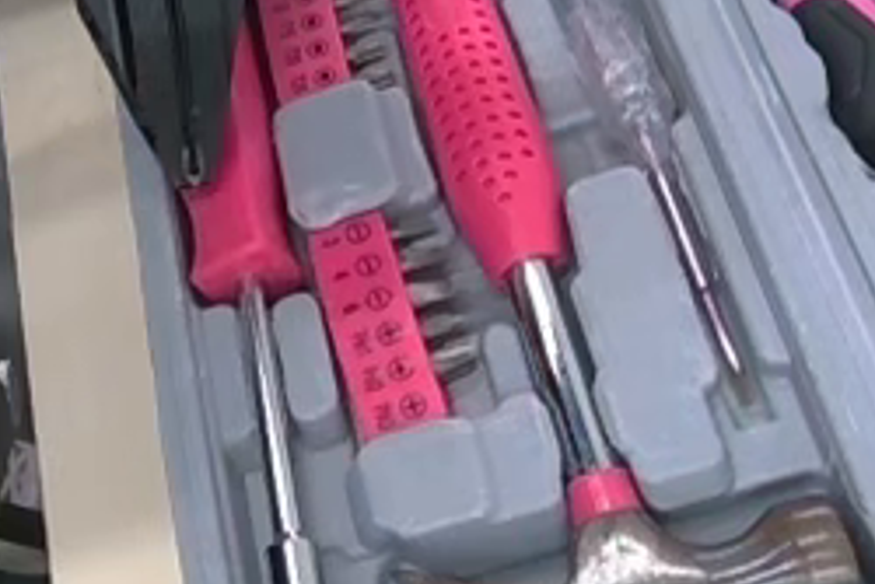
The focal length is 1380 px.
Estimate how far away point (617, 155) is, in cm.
27.0
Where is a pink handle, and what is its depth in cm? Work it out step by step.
Pixel: (495, 159)
Edges: (423, 91), (516, 60)
Apparent size = sqrt((516 - 423)**2 + (91 - 60)**2) = 98 px
Physical size ~ 2.0 cm
Distance from the camera = focal length * physical size / apparent size = 1380 * 2.0 / 98 = 28.2 cm
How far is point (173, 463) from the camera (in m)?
0.255
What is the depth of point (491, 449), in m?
0.241
